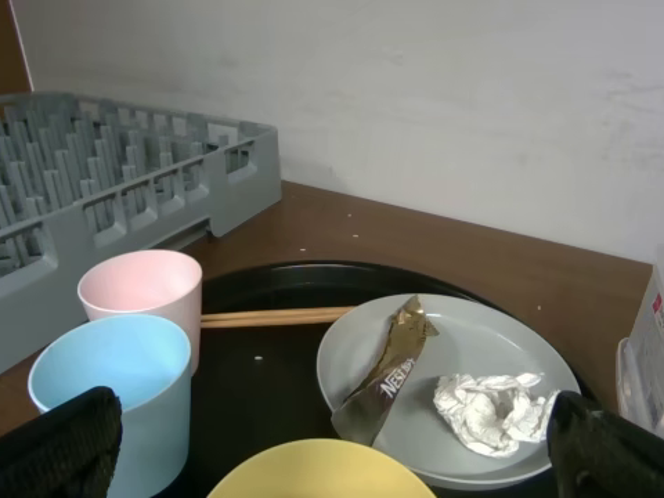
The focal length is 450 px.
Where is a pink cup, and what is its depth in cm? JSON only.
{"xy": [144, 282], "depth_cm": 33.3}
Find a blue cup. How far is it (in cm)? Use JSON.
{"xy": [125, 353], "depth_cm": 26.8}
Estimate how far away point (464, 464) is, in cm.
27.9
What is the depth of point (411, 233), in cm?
58.4
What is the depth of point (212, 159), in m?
0.511
